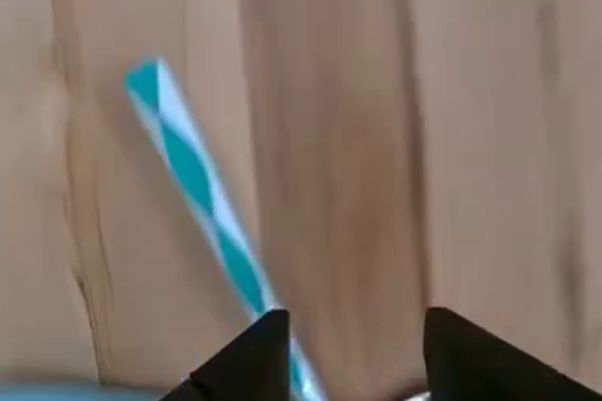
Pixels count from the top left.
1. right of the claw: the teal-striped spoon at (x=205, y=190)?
no
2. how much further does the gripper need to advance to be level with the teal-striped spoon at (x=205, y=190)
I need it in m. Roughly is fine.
about 0.04 m
